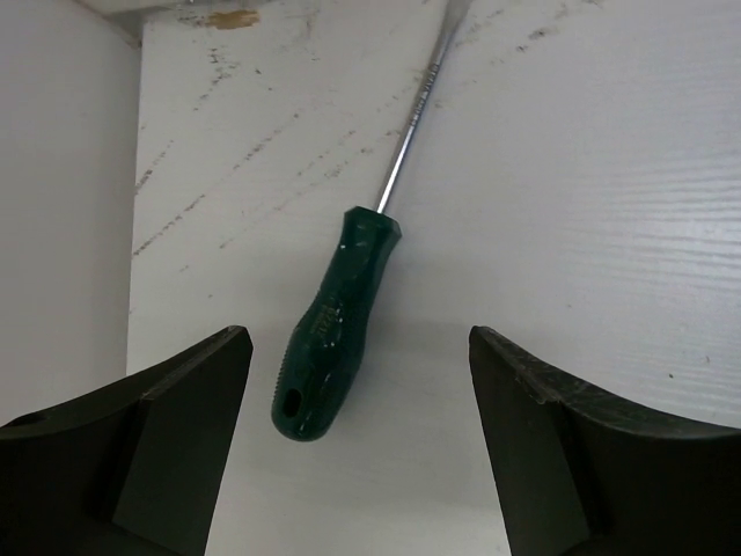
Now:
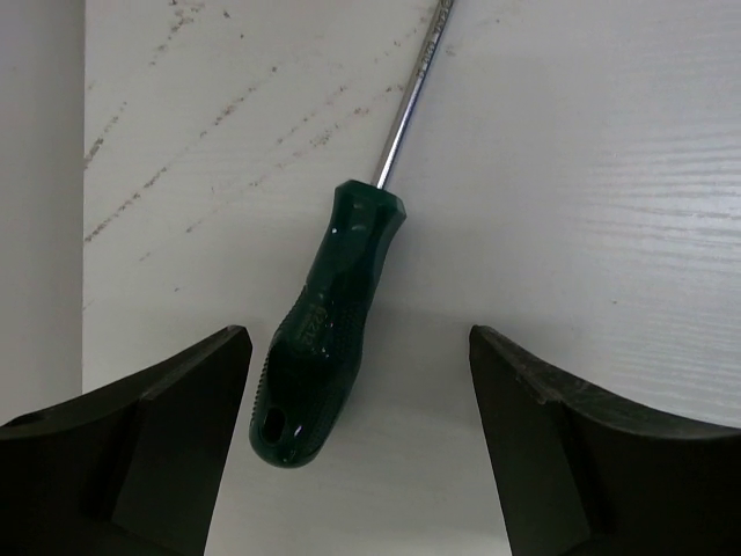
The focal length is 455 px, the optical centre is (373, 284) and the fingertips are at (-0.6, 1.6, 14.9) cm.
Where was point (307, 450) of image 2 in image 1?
[319, 424]
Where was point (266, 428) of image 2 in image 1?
[286, 405]
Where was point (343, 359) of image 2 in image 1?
[349, 350]
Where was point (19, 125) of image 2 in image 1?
[85, 160]
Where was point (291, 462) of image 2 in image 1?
[306, 436]
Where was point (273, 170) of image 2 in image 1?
[294, 197]
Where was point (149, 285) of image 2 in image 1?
[187, 293]
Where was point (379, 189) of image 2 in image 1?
[379, 213]
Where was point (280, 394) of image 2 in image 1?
[297, 378]
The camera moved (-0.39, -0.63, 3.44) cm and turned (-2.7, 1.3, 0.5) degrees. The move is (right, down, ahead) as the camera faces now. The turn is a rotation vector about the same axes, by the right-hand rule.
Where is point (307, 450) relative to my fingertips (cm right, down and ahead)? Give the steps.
Match in image 1: (319, 424)
Lens distortion: small
With the camera's turn undone = (319, 424) rotated by (2.7, -1.3, -0.5) degrees = (310, 402)
Shift in y = 402 − 450 = -48 px
Pixels from centre = 402 − 284 = 118 px
Depth = (focal length × move down − pixels from centre × move ahead) / shift = (455 × (-0.63) − 118 × 3.44) / (-48) = (-286.65 − 405.92) / (-48) = -692.57 / (-48) = 14.4 cm
Right of the camera = (x − centre x) × depth / focal length = (307 − 373) × 14.4 / 455 = -2.1 cm
Down from the camera = (y − centre y) × depth / focal length = (450 − 284) × 14.4 / 455 = 5.3 cm
From the fingertips = (right, down, depth) − fingertips = (-2.1, 5.3, 14.4) − (-0.6, 1.6, 14.9) = (-1.5, 3.7, -0.5) cm
Is that point where the fingertips would close? no
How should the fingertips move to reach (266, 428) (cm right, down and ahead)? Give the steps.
Match in image 1: (286, 405)
Lens distortion: small
With the camera's turn undone = (286, 405) rotated by (2.7, -1.3, -0.5) degrees = (277, 384)
Shift in y = 384 − 428 = -44 px
Pixels from centre = 384 − 284 = 100 px
Depth = (focal length × move down − pixels from centre × move ahead) / shift = (455 × (-0.63) − 100 × 3.44) / (-44) = (-286.65 − 344) / (-44) = -630.65 / (-44) = 14.3 cm
Right of the camera = (x − centre x) × depth / focal length = (266 − 373) × 14.3 / 455 = -3.4 cm
Down from the camera = (y − centre y) × depth / focal length = (428 − 284) × 14.3 / 455 = 4.5 cm
From the fingertips = (right, down, depth) − fingertips = (-3.4, 4.5, 14.3) − (-0.6, 1.6, 14.9) = (-2.8, 2.9, -0.6) cm
Is that point where the fingertips would close? maybe
